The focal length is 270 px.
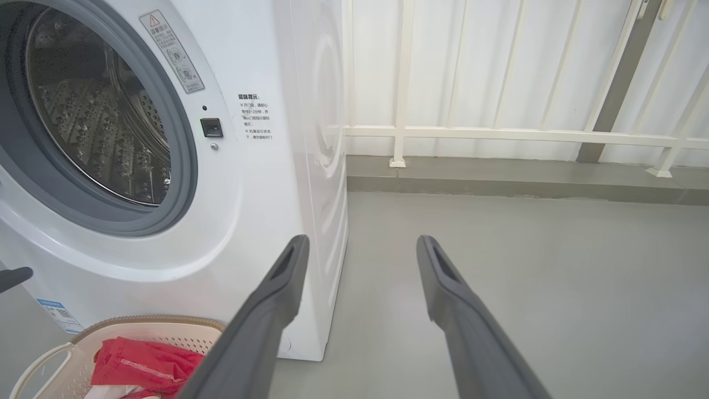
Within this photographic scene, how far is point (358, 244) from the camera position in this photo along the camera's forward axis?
846 mm

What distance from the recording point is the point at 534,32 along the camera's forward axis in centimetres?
94.7

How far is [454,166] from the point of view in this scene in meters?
1.185

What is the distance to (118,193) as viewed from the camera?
0.482 meters

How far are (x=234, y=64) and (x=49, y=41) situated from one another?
1.528ft

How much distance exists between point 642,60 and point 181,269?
161.6 centimetres

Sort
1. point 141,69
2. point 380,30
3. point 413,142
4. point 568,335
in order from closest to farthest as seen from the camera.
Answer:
point 141,69 → point 568,335 → point 380,30 → point 413,142

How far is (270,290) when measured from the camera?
7.5 cm

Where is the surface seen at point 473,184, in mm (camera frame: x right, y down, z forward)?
(485, -145, 1081)

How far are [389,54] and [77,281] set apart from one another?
43.41 inches

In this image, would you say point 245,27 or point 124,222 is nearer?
point 245,27

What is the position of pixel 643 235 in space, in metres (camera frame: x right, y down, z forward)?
(0.963, 0.046, 0.855)

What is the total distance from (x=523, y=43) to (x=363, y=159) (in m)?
0.738

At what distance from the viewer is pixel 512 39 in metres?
0.965

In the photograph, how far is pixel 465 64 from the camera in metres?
1.023

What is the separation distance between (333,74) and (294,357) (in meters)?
0.515

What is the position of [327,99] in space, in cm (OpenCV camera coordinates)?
(-4.0, -20.0, 44.9)

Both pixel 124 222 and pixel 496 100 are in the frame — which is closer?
pixel 124 222

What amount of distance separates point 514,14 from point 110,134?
1279 millimetres

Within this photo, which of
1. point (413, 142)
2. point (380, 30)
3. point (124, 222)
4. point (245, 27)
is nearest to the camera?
point (245, 27)

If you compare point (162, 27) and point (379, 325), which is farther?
point (379, 325)

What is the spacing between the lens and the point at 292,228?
34.8 cm

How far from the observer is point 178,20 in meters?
0.253
